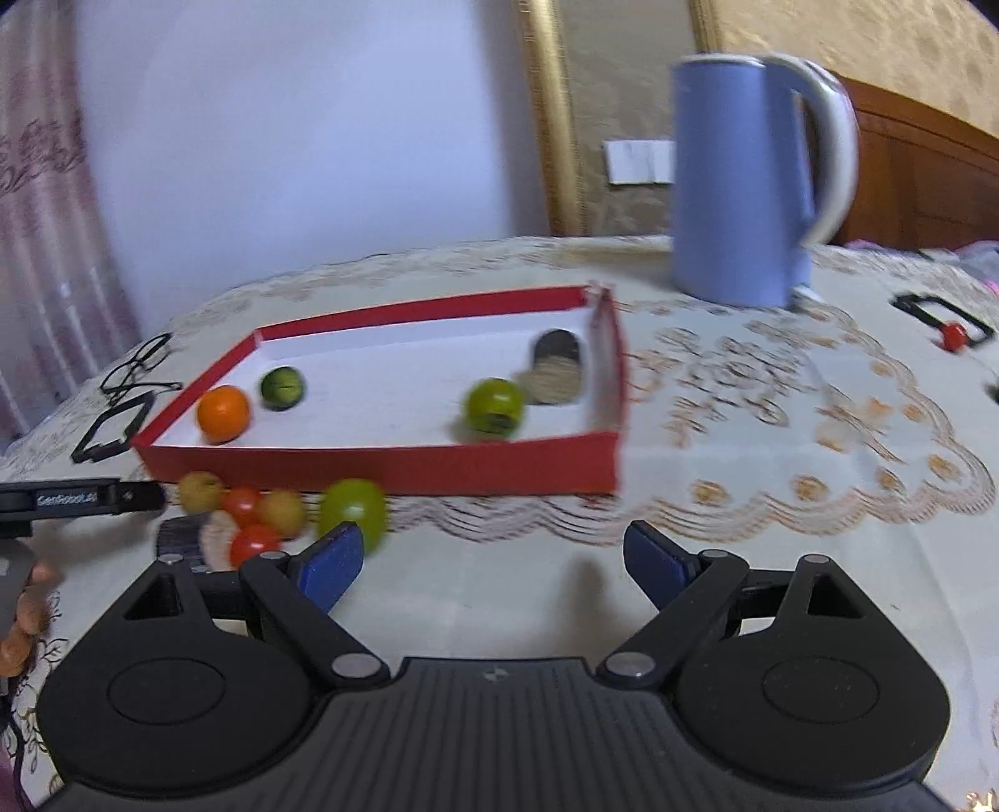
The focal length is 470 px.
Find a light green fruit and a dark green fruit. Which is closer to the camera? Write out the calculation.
Light green fruit: pixel (495, 408), depth ≈ 23.4 cm
Dark green fruit: pixel (283, 387), depth ≈ 31.0 cm
Comparison: 23.4 < 31.0
Closer to the camera: light green fruit
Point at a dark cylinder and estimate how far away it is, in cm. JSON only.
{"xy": [556, 368], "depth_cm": 25.7}
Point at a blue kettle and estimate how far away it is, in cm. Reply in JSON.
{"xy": [743, 181], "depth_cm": 31.1}
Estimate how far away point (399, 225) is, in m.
0.958
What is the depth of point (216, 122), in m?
0.818
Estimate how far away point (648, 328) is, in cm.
34.9
